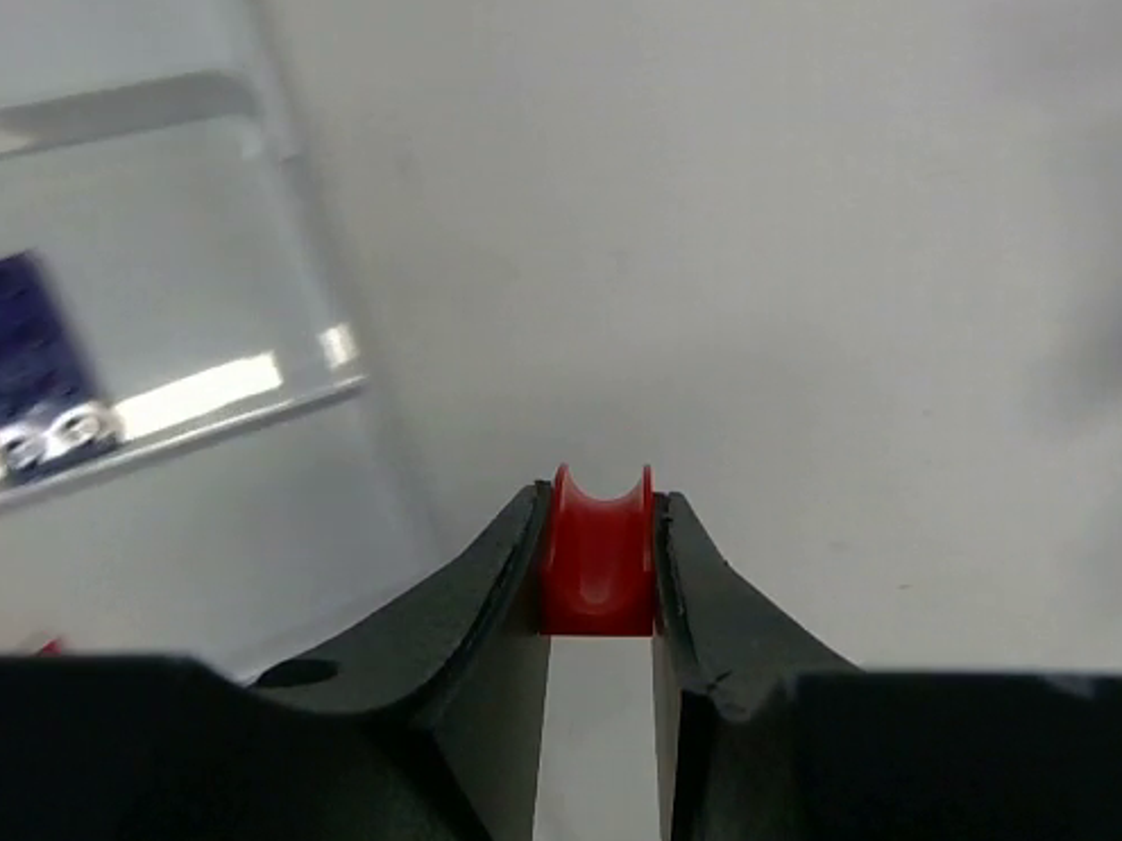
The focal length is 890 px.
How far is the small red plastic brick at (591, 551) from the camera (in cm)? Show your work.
Real size: about 1.4 cm
Edge pixels: (542, 551), (653, 551)
Size in pixels = 653 - 542 = 111 px
Depth = focal length * real size / size in pixels = 890 * 1.4 / 111 = 11.2 cm
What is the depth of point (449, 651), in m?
0.081
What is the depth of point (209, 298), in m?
0.285
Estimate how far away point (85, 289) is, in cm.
27.1
